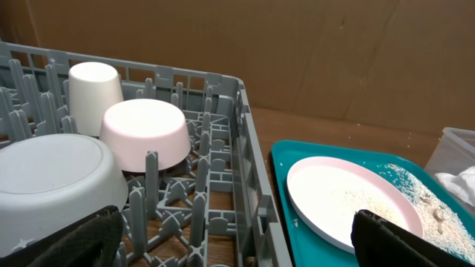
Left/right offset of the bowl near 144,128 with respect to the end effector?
left 0.108 meters
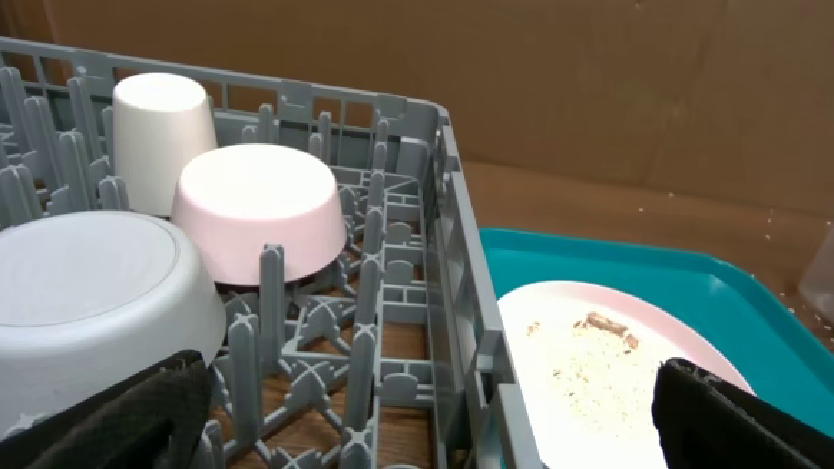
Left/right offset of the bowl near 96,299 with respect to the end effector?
left 0.144 meters
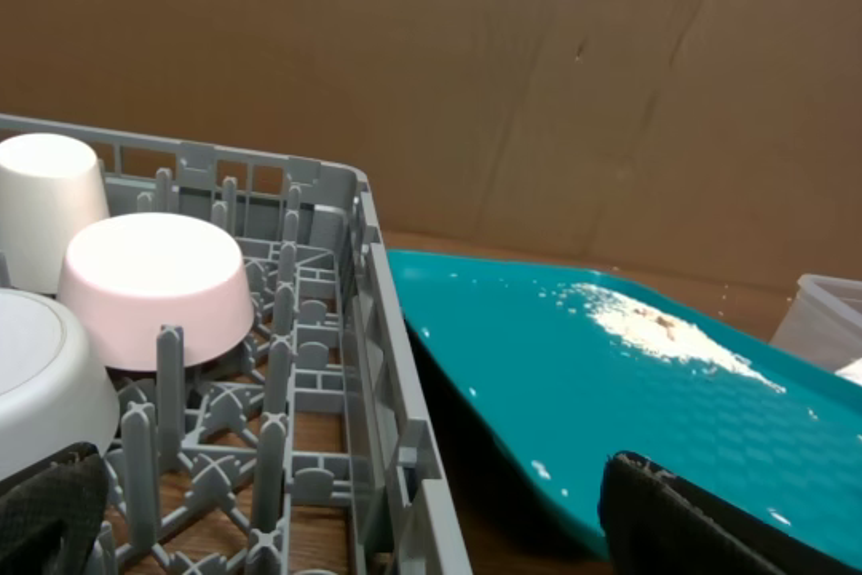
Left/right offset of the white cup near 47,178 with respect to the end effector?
left 0.179 meters
